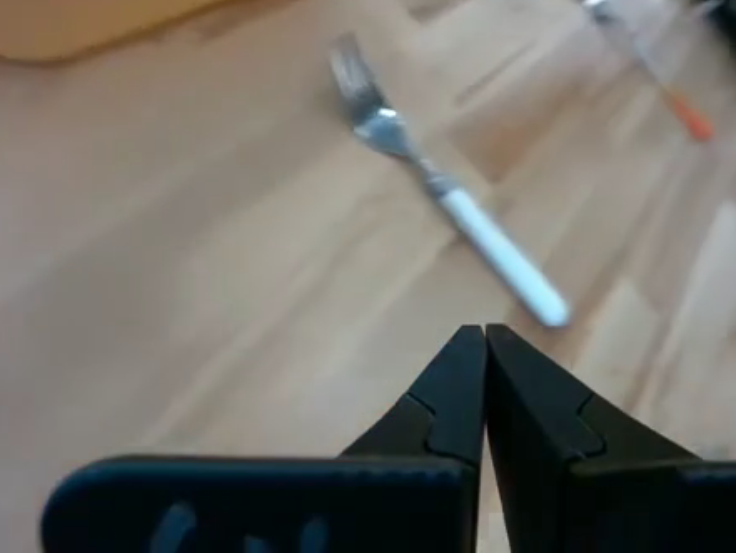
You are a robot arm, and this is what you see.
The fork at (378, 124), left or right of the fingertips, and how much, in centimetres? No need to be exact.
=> 4 centimetres to the left
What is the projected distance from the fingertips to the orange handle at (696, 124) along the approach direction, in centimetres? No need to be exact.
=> 33 centimetres
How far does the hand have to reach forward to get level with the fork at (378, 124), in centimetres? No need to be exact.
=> 17 centimetres
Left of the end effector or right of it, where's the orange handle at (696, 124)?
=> right
